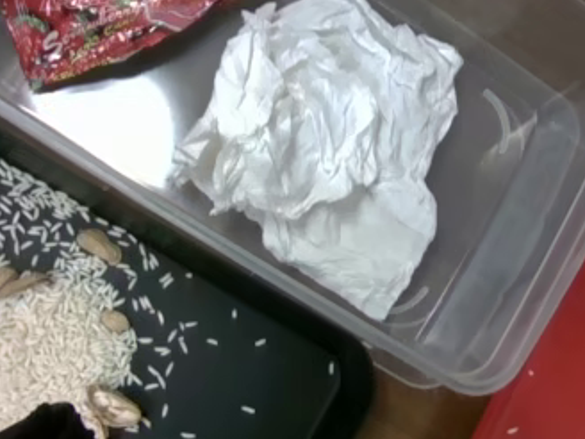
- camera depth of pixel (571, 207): 22.1 cm
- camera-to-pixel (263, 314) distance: 29.8 cm
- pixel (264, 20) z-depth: 27.7 cm
